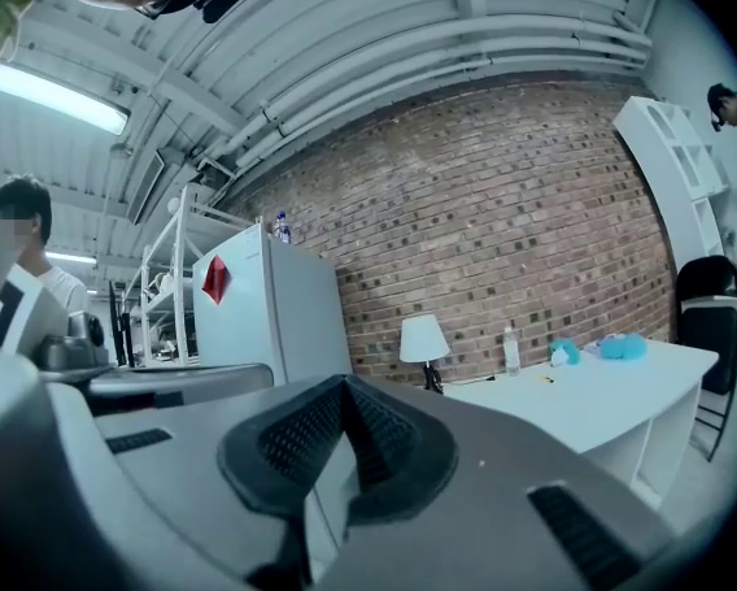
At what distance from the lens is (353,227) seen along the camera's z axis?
3.691ft

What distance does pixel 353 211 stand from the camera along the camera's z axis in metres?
1.127

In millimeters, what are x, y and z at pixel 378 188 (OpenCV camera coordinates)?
(67, -638, 1077)

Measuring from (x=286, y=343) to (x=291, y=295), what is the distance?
179 millimetres

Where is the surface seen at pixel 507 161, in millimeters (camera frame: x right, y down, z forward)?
(788, -714, 823)

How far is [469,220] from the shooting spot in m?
0.913

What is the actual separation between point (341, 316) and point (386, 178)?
856 millimetres

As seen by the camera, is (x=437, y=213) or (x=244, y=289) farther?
(x=437, y=213)

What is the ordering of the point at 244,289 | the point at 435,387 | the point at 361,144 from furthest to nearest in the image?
the point at 361,144 → the point at 435,387 → the point at 244,289

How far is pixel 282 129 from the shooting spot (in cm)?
102.4

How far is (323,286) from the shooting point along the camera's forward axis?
0.930 metres

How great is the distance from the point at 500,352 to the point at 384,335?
591mm

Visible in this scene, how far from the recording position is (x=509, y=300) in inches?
33.43

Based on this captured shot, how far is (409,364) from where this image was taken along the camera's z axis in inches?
39.49

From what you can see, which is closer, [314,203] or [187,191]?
[187,191]

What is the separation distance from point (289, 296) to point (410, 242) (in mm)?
680

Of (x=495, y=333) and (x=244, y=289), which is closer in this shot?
(x=244, y=289)

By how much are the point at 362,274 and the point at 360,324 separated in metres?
0.281

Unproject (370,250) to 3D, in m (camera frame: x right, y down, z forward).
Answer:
(0.013, -0.258, 1.089)

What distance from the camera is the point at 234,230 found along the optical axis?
44.31 inches

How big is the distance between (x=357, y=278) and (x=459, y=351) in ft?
2.190

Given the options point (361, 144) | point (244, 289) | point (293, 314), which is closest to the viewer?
point (244, 289)

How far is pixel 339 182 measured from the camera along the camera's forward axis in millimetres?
1169
